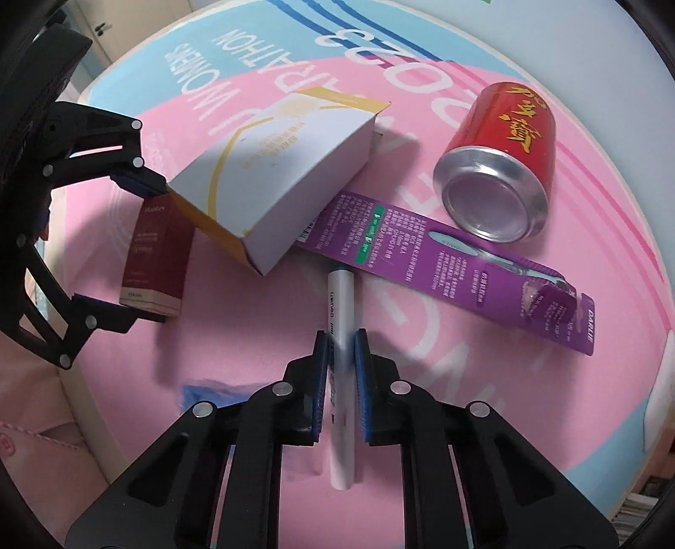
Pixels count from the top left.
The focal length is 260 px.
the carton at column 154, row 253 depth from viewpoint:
11 centimeters
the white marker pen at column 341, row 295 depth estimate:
13 centimeters
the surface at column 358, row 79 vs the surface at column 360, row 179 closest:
the surface at column 360, row 179
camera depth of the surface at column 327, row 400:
12 centimeters
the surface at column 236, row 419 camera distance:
7 centimeters
